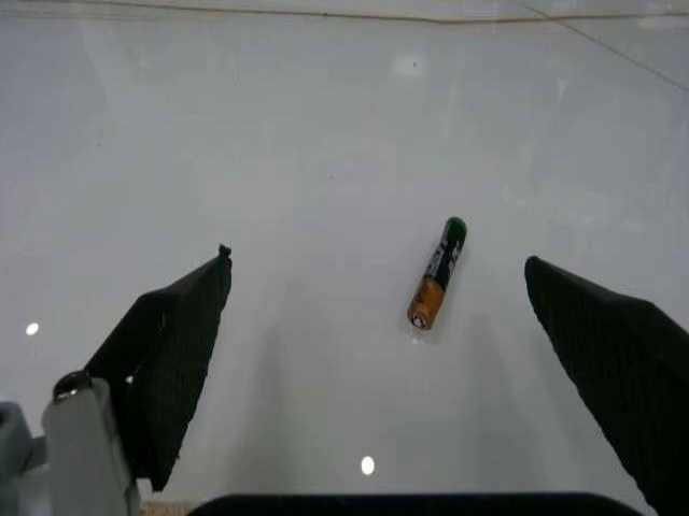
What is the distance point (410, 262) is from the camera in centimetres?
15.6

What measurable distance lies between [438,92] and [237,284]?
0.519 feet

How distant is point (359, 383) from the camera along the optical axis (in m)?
0.129

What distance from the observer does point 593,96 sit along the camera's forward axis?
0.213 meters

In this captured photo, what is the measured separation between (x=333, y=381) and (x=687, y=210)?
0.576 feet

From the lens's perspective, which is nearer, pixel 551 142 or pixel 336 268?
pixel 336 268

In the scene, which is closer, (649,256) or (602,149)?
(649,256)

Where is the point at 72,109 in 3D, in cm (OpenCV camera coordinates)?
(-19.3, -8.2, 24.7)

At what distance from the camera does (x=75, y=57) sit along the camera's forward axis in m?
0.290

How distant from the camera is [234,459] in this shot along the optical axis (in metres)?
0.118

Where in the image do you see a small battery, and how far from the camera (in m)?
(436, 272), 0.138 m

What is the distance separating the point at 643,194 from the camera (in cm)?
16.9

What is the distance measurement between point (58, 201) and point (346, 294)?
0.171 metres

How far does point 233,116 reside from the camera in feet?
0.743

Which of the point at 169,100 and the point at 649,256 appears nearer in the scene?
the point at 649,256

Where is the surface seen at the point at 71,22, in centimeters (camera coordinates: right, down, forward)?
(-25.9, -17.2, 33.1)

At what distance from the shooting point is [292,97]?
9.22 inches

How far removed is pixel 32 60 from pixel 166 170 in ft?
0.665
